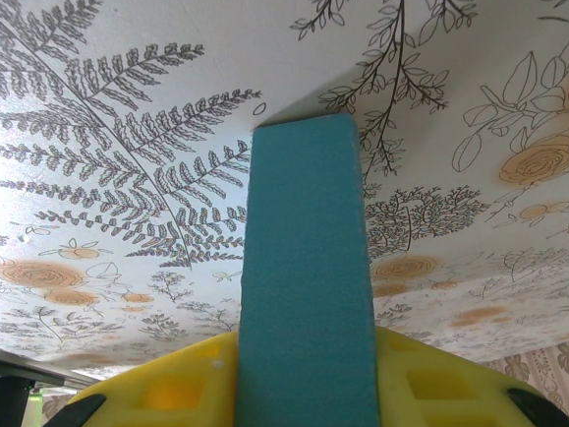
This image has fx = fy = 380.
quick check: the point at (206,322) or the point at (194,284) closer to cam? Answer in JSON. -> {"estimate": "point at (194,284)"}
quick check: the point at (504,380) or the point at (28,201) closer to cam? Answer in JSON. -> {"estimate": "point at (504,380)"}
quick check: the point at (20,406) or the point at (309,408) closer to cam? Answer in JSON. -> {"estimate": "point at (309,408)"}
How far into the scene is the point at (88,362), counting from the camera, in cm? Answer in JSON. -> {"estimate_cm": 44.8}
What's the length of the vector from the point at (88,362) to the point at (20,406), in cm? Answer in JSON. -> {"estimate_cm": 10.6}
